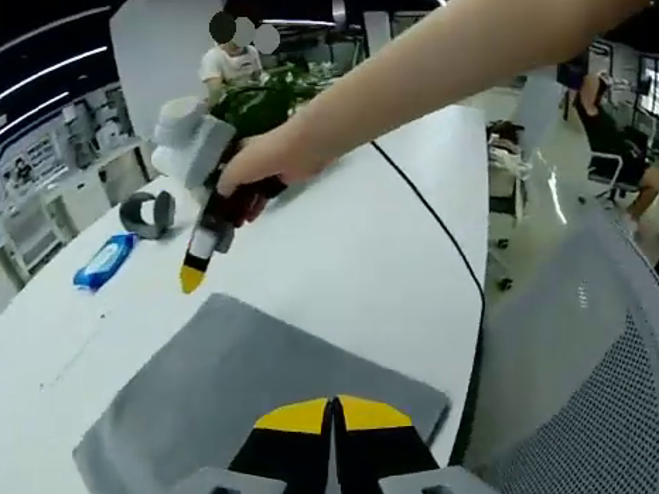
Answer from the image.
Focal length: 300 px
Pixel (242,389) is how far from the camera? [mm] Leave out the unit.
304
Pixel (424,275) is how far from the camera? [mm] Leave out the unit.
416
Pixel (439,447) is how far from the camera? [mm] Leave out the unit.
222
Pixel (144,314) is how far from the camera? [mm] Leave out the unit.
429
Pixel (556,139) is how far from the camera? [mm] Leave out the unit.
3244
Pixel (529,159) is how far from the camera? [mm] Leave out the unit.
891
